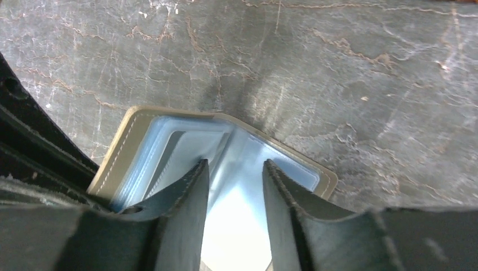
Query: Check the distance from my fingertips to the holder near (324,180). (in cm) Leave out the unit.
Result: 5.5
